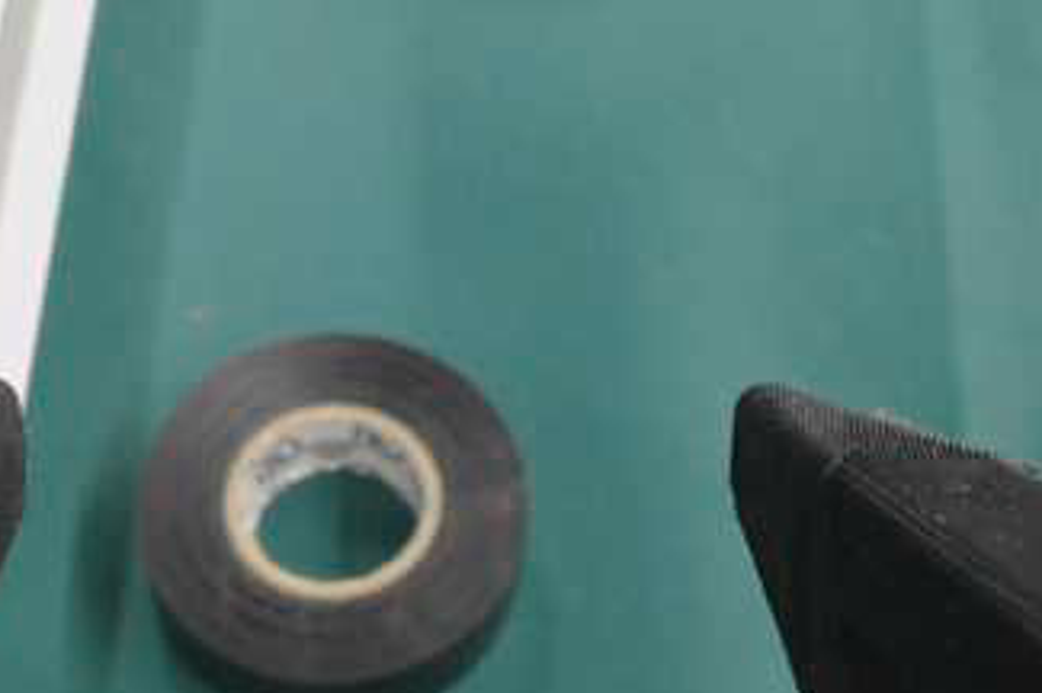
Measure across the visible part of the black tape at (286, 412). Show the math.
Actual size ≈ 6.4 cm
Edges: (142, 529), (524, 529)
Size in pixels = 524 − 142 = 382 px
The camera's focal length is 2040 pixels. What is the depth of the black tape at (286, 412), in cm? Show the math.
Depth = focal length × actual size / size in pixels = 2040 × 6.4 / 382 = 34.2 cm
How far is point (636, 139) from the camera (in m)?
0.406
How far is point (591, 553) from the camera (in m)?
0.358
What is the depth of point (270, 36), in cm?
42.0
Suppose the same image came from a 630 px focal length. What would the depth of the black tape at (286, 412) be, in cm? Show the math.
Depth = focal length × actual size / size in pixels = 630 × 6.4 / 382 = 10.6 cm
